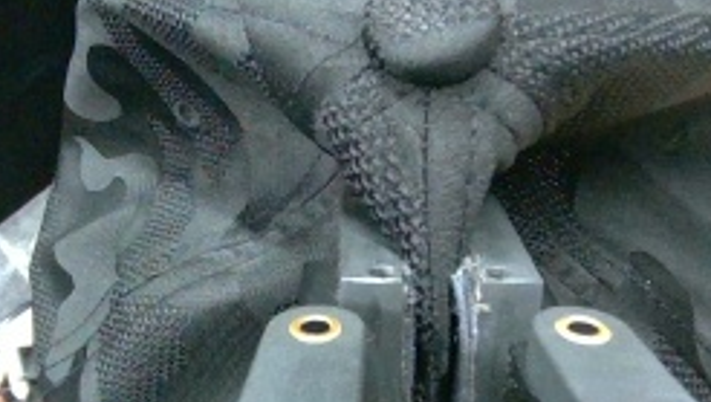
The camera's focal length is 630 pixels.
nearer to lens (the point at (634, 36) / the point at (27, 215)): point at (634, 36)
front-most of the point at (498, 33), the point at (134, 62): point at (498, 33)
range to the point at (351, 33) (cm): 9.2
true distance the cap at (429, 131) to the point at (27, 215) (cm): 164.1
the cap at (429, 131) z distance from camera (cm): 8.8
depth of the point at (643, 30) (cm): 9.1
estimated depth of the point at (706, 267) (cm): 12.3
